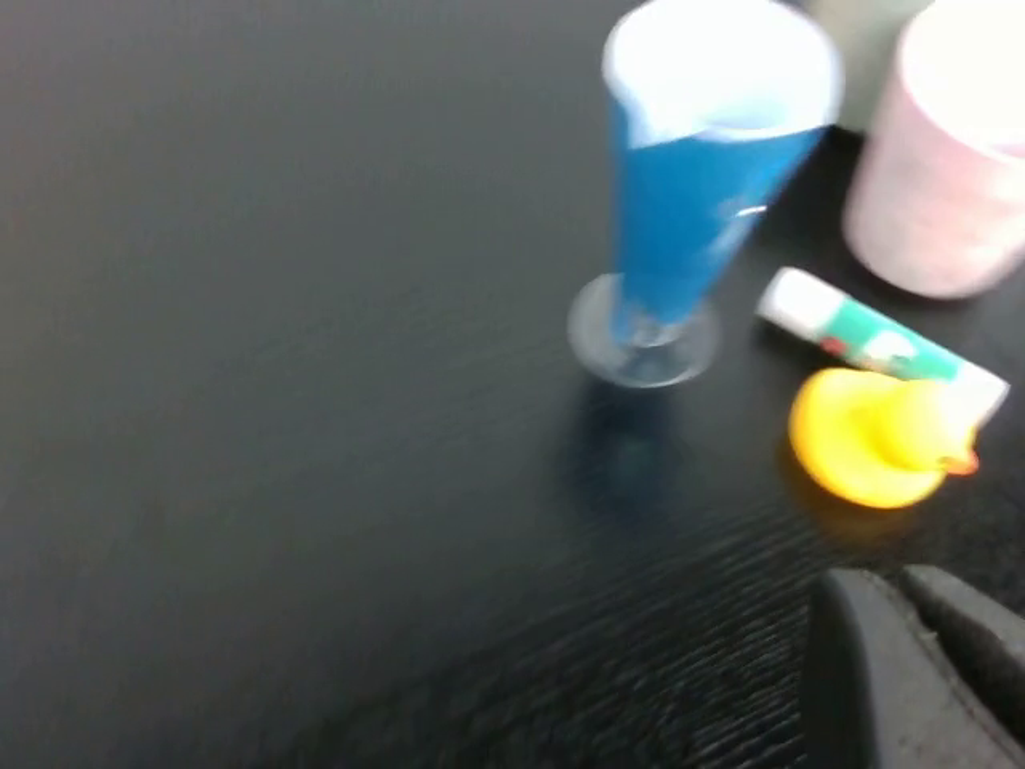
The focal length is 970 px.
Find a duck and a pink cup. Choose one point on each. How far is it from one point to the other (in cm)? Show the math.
Duck: at (876, 439), depth ≈ 30.9 cm
Pink cup: at (934, 217), depth ≈ 32.6 cm
Gap in the image plane ≈ 7.7 cm
Depth gap = 32.6 − 30.9 = 1.7 cm
Total distance = √(gap in the image plane² + depth gap²) = √(7.7² + 1.7²) = 7.9 cm
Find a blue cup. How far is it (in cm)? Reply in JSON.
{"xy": [724, 87], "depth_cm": 24.9}
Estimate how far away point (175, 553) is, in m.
0.31
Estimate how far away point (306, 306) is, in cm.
36.3
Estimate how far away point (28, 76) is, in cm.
42.6
